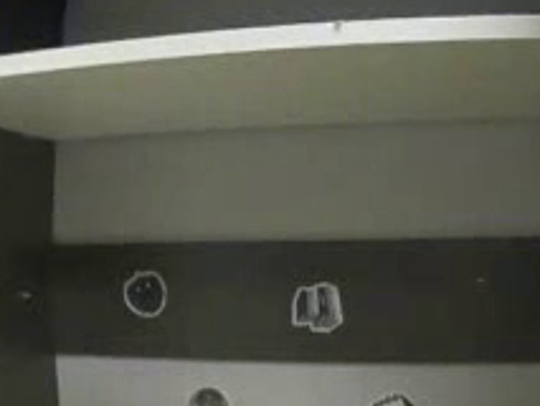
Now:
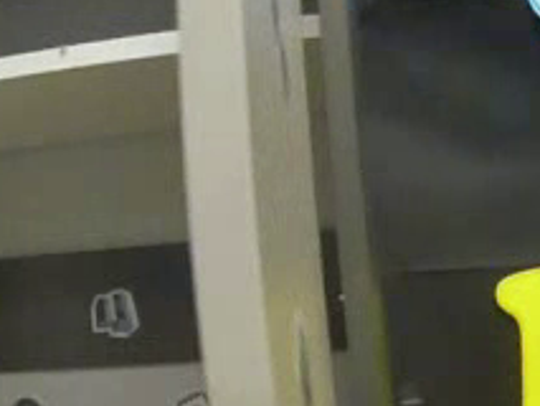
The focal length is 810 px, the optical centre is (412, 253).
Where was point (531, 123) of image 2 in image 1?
out of view
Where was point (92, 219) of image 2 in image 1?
[300, 208]
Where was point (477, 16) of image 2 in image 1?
out of view
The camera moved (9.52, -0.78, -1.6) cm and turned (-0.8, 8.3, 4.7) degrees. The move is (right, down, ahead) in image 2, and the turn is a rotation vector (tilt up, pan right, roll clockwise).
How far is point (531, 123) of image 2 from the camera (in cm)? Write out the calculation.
In image 1: out of view, so can't triangulate
Depth: about 110.1 cm
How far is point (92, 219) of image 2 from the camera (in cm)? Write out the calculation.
In image 1: (300, 208)
Lens distortion: too large to triangulate
Depth: about 71.8 cm
